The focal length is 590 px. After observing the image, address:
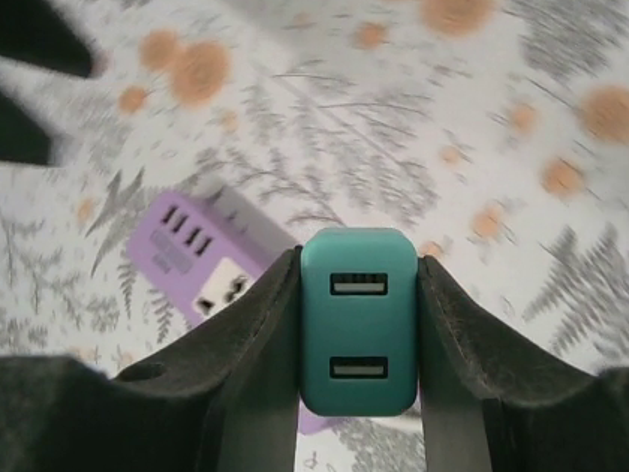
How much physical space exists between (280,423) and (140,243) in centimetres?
27.2

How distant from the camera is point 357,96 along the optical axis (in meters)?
0.34

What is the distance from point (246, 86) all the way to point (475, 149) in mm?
154

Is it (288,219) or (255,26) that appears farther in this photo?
(255,26)

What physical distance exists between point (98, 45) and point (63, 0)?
0.06 m

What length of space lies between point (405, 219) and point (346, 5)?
13.9 cm

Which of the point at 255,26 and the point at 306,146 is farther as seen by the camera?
the point at 255,26

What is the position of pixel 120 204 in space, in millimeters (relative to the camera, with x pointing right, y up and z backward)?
(-128, 22, -402)

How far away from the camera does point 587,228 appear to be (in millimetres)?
271

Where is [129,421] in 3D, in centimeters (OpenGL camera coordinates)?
(-1.4, -1.4, -4.6)

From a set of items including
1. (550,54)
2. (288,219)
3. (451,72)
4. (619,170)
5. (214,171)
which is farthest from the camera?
(214,171)

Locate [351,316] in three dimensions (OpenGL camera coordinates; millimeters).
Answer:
(8, -17, -128)

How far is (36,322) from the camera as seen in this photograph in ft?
1.37

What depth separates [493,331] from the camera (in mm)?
92

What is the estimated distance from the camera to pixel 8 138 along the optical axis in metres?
0.21

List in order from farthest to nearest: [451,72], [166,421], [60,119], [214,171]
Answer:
[60,119] → [214,171] → [451,72] → [166,421]

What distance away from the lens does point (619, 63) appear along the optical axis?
0.900 ft

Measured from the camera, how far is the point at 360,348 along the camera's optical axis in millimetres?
129

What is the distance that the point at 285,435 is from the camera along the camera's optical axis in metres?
0.10

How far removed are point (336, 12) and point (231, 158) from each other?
0.360ft

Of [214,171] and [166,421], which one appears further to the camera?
[214,171]

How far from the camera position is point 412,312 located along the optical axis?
127 mm

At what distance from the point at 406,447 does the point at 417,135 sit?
6.33 inches
